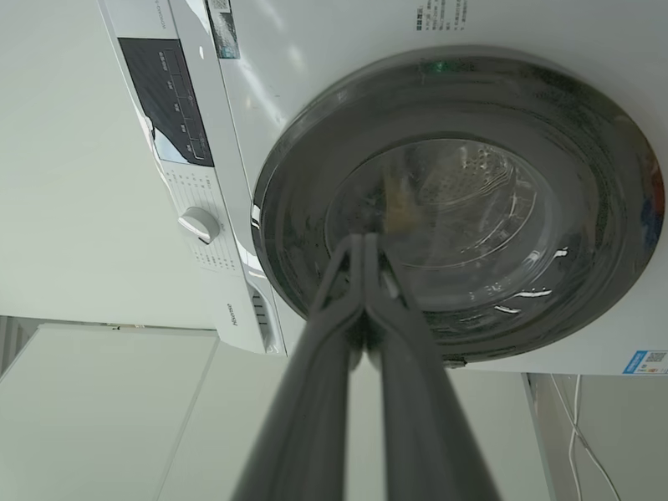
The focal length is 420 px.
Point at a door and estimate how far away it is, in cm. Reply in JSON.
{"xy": [603, 179], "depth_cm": 43.2}
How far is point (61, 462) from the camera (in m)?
1.32
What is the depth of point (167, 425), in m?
1.41
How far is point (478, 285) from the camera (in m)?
0.64
